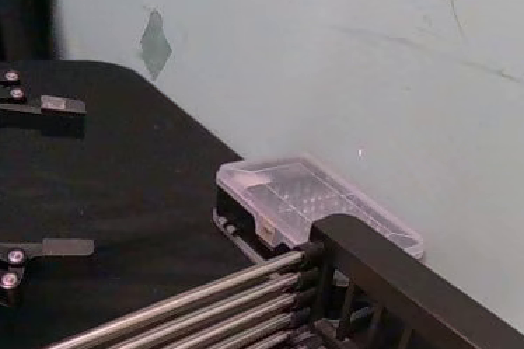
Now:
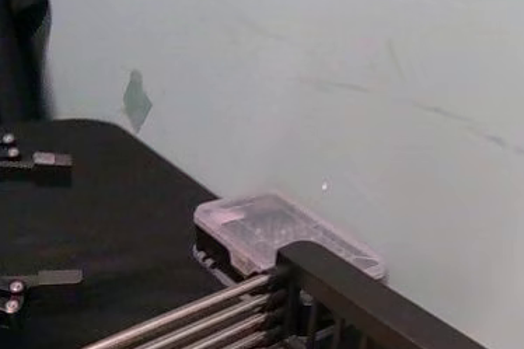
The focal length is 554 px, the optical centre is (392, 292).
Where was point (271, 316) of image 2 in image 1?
[300, 296]
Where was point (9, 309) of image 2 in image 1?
[6, 283]
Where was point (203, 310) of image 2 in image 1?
[229, 289]
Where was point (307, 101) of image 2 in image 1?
[347, 55]
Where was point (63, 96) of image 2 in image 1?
[75, 34]
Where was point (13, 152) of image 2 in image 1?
[16, 92]
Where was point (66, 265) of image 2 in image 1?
[74, 228]
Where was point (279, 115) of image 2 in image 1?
[314, 69]
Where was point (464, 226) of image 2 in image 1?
[520, 208]
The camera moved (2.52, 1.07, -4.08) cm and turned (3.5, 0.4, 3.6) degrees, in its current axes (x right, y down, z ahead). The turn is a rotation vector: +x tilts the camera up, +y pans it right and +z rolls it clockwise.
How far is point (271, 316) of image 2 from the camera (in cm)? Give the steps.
Same point in image 1: (300, 296)
Lens distortion: small
Without the rotation = (300, 296) rotated by (-3.5, -0.4, -3.6) degrees = (297, 336)
Parallax in x = 297 - 271 = 26 px
Pixels from centre = 297 - 392 = -95 px
Depth = (focal length * move right - pixels from centre * move ahead) / parallax = (554 * 2.52 - (-95) * (-4.08)) / 26 = (1396.08 - 387.6) / 26 = 1008.48 / 26 = 38.8 cm
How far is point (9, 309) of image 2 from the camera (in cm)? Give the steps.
Same point in image 1: (6, 283)
Lens distortion: too large to triangulate
Estimated depth: about 24.0 cm
